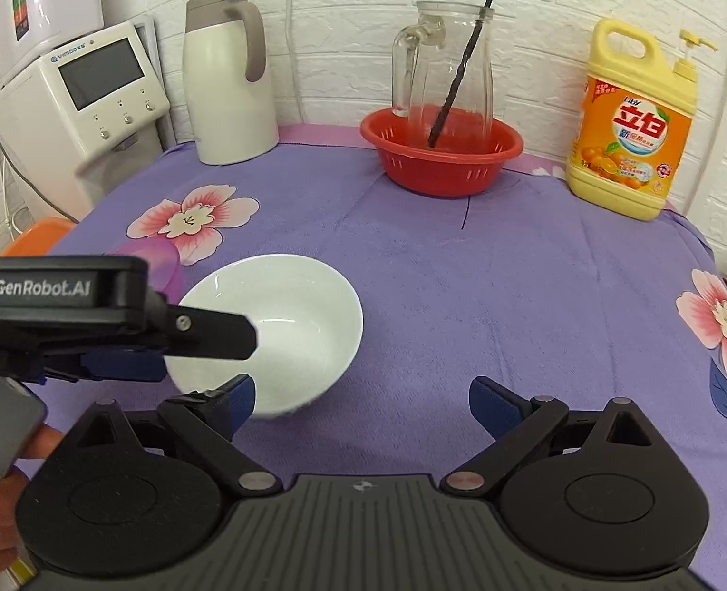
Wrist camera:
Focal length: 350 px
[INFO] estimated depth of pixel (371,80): 0.440 metres.
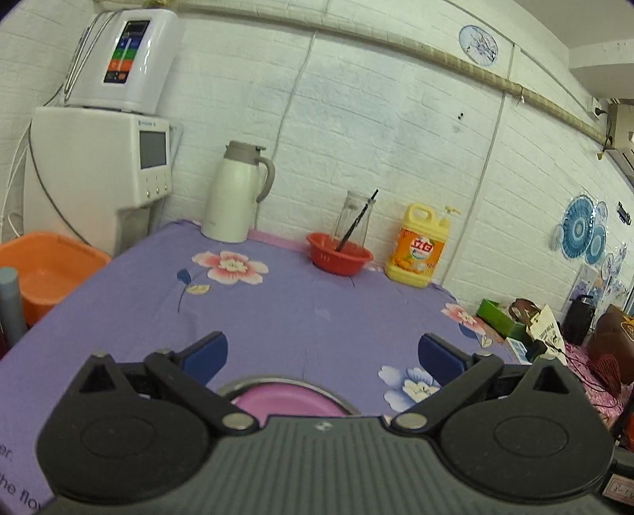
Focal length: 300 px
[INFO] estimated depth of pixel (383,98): 0.753 metres.
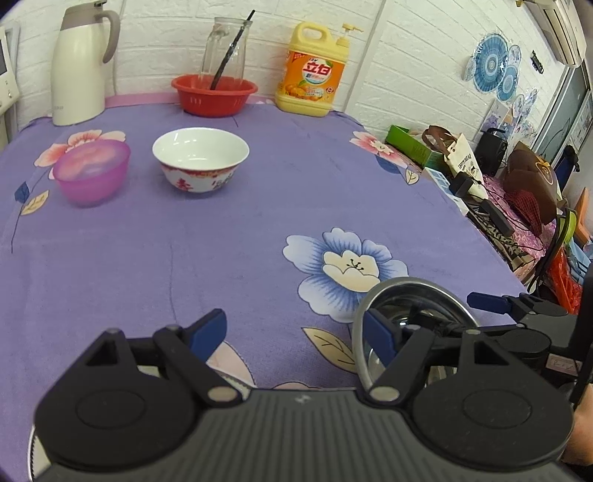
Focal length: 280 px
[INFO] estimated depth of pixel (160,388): 0.055 metres.
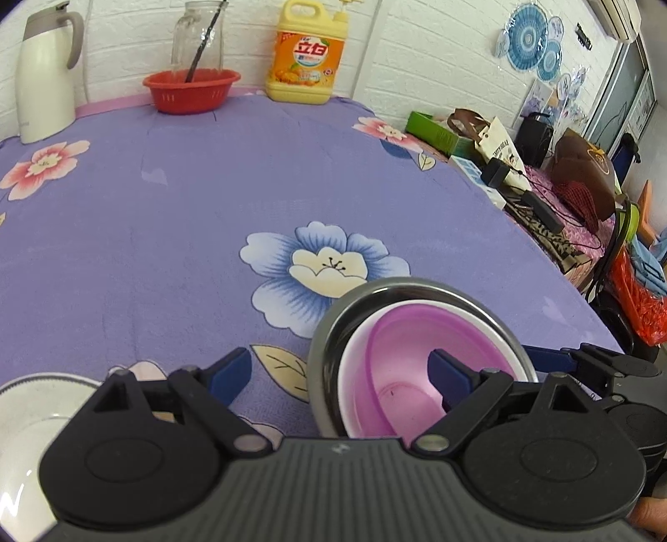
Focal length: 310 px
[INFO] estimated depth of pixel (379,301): 0.167 metres.
